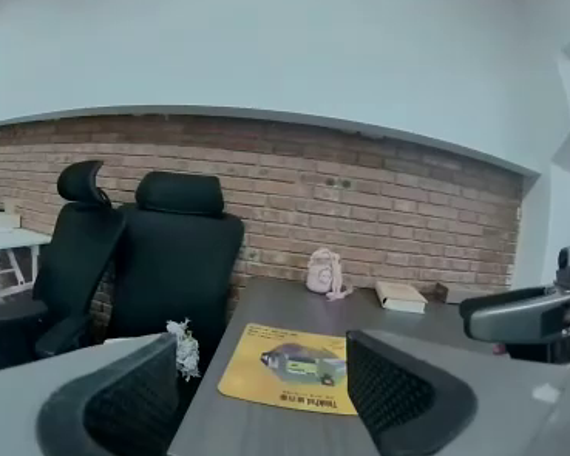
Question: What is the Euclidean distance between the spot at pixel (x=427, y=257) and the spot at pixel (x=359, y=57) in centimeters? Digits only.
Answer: 92.0

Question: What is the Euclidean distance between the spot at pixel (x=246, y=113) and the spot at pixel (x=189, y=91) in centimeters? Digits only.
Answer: 25.5

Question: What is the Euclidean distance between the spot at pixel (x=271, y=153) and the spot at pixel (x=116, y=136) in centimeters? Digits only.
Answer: 78.7

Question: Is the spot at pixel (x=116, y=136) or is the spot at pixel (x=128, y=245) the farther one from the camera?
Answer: spot at pixel (x=116, y=136)

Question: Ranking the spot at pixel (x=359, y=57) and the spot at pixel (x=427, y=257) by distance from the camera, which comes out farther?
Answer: spot at pixel (x=427, y=257)

